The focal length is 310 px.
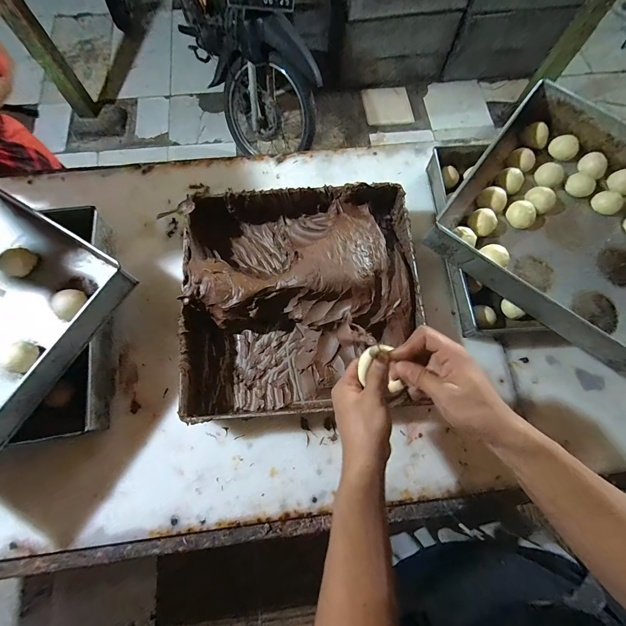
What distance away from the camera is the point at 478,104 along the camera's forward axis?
6.781 feet

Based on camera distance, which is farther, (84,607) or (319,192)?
(84,607)

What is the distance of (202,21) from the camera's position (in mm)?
1709

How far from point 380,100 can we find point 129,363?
2.152m

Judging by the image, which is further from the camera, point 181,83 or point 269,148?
point 181,83

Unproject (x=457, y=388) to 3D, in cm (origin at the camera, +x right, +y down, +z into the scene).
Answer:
(15.0, 7.8, 32.4)

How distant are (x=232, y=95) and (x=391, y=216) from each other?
1442mm

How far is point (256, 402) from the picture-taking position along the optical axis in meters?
0.558

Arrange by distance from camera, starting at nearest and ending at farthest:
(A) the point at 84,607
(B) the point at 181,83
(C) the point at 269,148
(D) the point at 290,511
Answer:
(D) the point at 290,511, (A) the point at 84,607, (C) the point at 269,148, (B) the point at 181,83

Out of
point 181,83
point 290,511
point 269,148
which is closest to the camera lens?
point 290,511

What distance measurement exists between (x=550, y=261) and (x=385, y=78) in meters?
1.912

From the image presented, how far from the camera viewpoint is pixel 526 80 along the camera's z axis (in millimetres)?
1910

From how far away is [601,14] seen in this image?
1448 mm

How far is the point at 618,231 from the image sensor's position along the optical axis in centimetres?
61.3

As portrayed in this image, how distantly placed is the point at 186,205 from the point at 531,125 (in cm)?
71.1

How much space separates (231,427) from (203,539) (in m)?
0.176

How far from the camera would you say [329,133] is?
6.336 ft

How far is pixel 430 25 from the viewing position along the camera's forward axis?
1760 mm

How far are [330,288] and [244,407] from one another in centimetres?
26.0

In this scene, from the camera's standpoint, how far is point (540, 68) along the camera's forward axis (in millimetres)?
1755

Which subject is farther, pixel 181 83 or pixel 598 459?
pixel 181 83

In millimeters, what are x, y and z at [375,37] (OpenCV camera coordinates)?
(346, -1536, 1737)

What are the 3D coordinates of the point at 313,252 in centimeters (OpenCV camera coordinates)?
(0.0, -10.5, 54.4)
